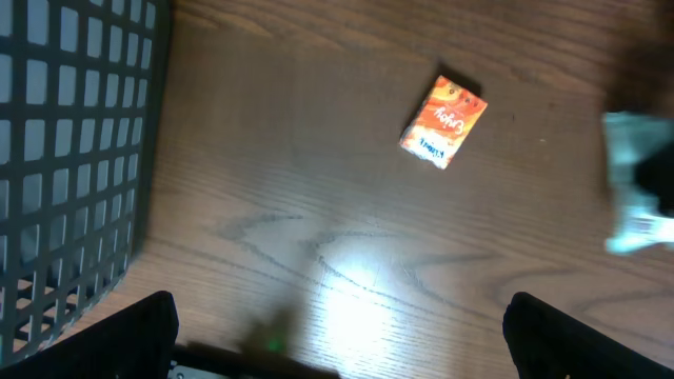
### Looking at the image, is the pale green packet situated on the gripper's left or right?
Right

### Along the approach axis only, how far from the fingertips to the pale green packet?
21.0 centimeters

